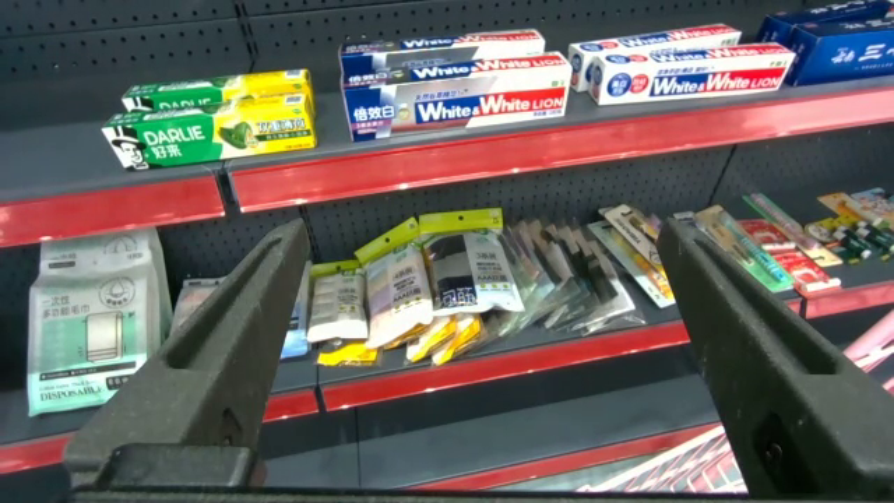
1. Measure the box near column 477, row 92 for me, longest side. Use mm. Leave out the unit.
226
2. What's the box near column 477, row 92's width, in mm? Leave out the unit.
63
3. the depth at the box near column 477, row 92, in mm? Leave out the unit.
459
